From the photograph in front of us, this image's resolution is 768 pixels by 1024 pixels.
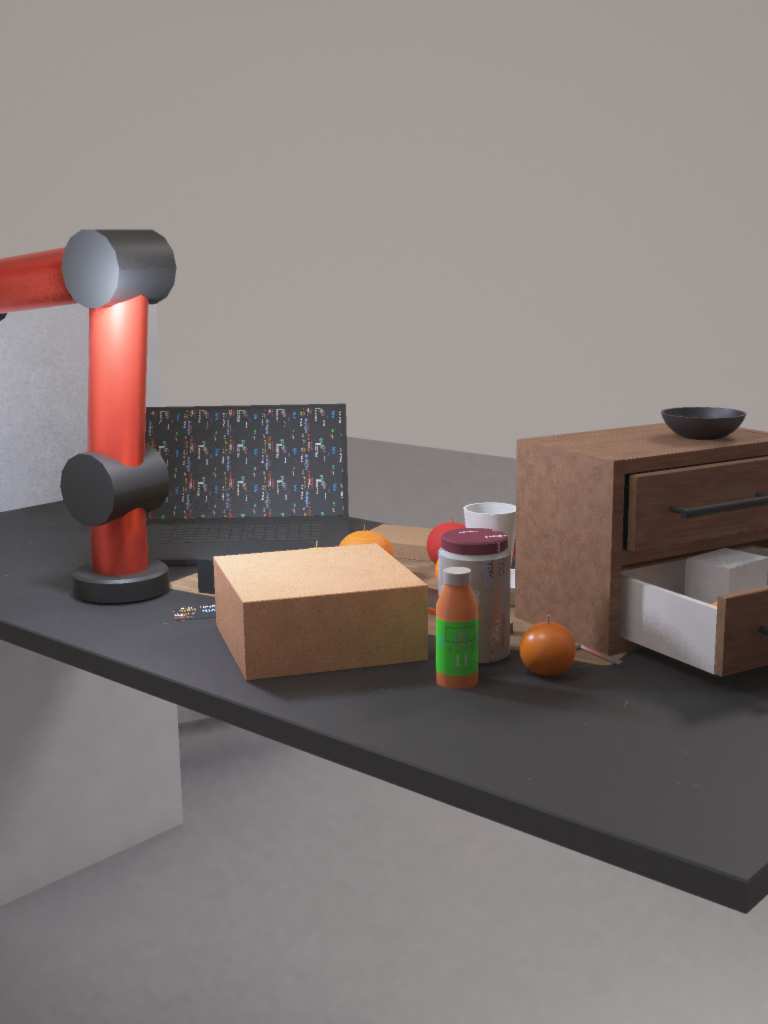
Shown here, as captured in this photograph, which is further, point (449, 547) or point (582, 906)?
point (582, 906)

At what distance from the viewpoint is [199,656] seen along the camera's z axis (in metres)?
1.467

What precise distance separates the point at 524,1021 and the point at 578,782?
1.081 metres

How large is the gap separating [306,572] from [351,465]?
5.553 metres

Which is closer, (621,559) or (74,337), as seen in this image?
(621,559)

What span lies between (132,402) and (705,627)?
0.802m

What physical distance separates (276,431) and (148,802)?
37.74 inches

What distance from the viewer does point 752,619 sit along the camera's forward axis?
1332 millimetres

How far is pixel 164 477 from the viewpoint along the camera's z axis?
1.716m

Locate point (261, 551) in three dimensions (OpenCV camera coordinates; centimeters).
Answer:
(-17.5, 5.7, 175.4)

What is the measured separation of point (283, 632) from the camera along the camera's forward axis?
138.2 cm

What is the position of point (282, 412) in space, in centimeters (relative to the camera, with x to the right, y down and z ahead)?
(-18.0, -17.6, 217.0)

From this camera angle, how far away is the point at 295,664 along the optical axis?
139.4cm

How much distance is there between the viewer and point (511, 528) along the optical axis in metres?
1.749

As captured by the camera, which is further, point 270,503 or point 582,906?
point 582,906

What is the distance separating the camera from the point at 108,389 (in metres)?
1.631

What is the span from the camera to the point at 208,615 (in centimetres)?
162.5
